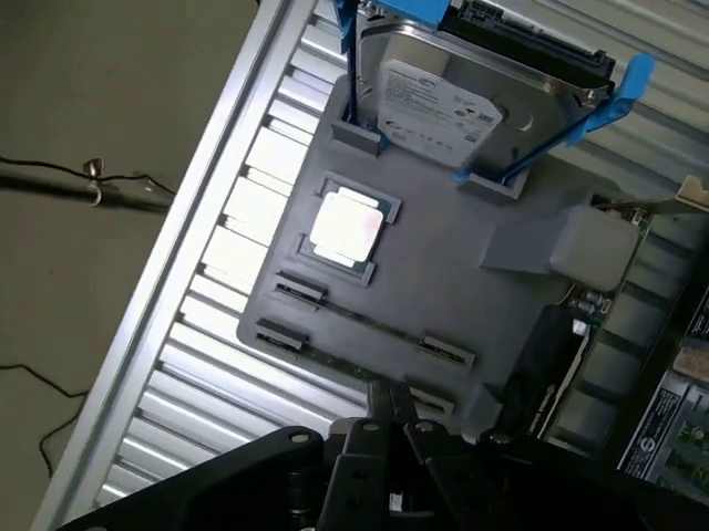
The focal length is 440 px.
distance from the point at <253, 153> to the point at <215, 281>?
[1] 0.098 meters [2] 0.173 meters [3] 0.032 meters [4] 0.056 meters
1

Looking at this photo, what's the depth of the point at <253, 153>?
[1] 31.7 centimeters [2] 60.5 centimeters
1

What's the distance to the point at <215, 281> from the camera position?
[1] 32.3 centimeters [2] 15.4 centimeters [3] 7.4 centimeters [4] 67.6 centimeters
1

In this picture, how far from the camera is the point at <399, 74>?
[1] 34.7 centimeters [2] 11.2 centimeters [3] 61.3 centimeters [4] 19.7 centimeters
4

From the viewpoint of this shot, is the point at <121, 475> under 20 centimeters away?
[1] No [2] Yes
1

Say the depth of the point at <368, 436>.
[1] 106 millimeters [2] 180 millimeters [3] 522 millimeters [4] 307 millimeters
1

